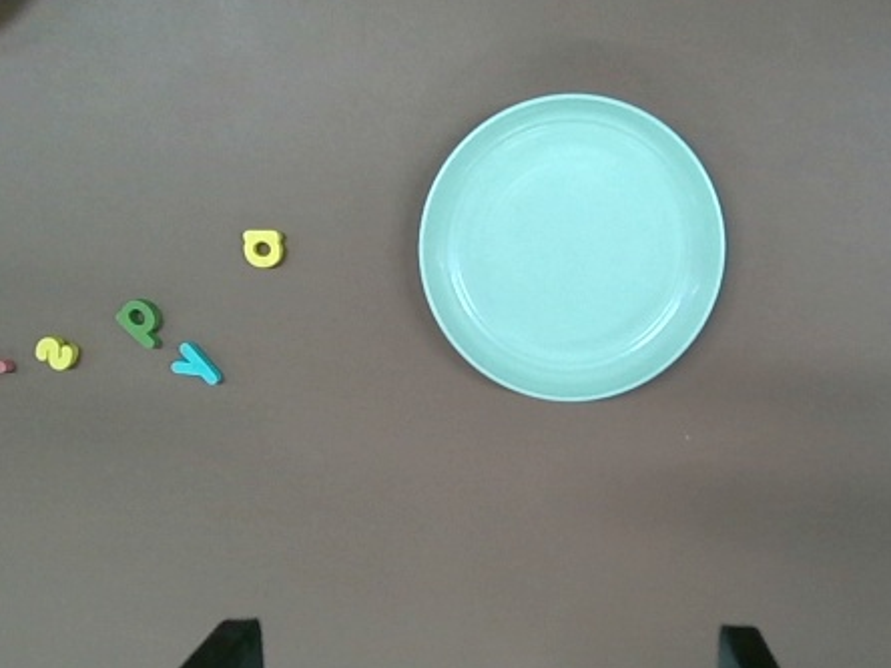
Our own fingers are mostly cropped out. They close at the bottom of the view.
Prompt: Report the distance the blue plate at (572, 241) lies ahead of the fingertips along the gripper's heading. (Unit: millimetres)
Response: Roughly 370 millimetres.

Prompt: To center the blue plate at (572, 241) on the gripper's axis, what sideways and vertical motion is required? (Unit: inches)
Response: Move the gripper 1.2 inches to the right and 3.8 inches up.

